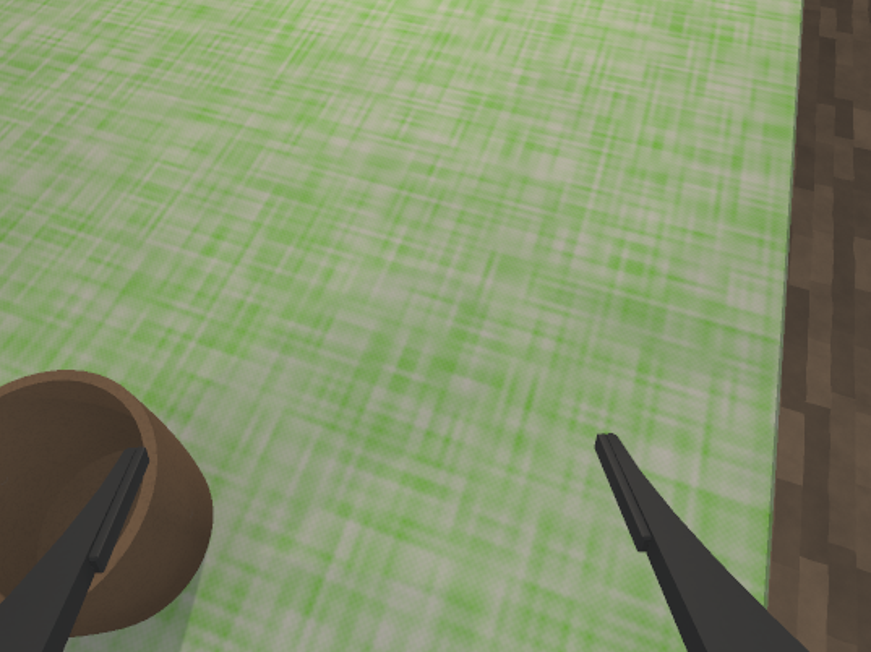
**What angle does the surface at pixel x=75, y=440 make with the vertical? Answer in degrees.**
4

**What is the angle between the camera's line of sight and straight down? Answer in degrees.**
28

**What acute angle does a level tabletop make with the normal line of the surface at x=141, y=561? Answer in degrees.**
1

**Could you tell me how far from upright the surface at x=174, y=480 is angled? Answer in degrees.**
1

